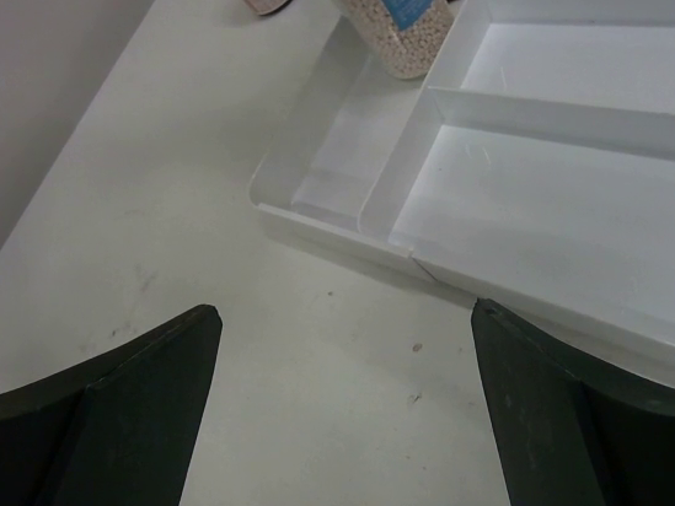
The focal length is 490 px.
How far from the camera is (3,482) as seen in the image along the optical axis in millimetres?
62

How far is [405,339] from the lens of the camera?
0.271 meters

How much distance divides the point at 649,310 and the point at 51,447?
23.1 centimetres

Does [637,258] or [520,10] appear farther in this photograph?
[520,10]

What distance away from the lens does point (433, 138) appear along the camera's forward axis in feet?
0.996

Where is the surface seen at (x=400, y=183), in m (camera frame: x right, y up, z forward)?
(0.038, 0.042, 0.291)

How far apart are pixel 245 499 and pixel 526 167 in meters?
0.252

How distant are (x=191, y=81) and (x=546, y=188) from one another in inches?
15.07

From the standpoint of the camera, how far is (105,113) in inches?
22.51

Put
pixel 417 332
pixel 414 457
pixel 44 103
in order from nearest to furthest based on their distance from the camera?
pixel 414 457, pixel 417 332, pixel 44 103

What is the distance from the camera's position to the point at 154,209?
446 mm

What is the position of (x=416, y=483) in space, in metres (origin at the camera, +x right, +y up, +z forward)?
(0.039, -0.115, 0.239)

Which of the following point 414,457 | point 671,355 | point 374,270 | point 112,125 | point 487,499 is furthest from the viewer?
point 112,125

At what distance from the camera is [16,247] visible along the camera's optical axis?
0.559 meters

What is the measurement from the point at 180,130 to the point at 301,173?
0.186 meters

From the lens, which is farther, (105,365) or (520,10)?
(520,10)

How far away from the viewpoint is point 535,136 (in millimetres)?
272

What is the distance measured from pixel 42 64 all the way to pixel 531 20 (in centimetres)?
58.7

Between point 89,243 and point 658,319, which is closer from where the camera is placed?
point 658,319

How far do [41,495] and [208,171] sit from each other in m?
0.378

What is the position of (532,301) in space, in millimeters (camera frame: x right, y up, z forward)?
(91, -22, 220)

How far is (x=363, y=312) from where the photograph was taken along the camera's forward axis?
292mm

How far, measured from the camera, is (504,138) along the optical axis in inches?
11.11
